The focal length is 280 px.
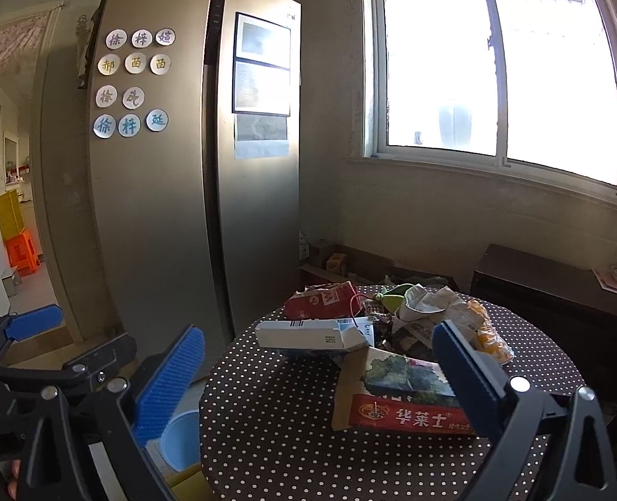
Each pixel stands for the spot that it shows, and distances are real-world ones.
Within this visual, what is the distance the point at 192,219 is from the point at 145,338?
0.48 meters

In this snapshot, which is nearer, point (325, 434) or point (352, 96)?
point (325, 434)

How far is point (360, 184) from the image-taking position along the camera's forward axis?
1455mm

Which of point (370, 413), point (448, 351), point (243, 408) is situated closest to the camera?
point (448, 351)

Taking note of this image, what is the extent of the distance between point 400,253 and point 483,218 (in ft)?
1.58

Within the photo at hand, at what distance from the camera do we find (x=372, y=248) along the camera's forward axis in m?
1.51

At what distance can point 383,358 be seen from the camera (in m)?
0.28

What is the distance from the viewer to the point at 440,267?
125.1 cm

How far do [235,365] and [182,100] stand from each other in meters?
0.82

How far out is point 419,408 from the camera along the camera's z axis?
231mm

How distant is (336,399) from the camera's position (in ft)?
0.86

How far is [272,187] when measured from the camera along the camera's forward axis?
1.14m

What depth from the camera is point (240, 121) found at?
0.94m

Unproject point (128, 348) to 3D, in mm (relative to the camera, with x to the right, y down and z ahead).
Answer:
(-100, 54, 123)

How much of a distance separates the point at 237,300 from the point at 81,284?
971 mm

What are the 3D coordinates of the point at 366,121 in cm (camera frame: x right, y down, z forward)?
(30.5, -68.3, 134.3)

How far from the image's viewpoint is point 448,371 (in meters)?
0.09

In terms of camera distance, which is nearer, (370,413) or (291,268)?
(370,413)

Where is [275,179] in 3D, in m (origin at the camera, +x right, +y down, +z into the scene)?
(-0.141, -0.297, 1.140)

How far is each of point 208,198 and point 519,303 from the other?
1.10 m

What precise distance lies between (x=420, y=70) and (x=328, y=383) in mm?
1501

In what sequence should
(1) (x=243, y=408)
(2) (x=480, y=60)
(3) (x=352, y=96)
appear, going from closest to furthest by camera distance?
(1) (x=243, y=408), (2) (x=480, y=60), (3) (x=352, y=96)

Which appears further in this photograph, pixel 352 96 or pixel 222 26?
pixel 352 96
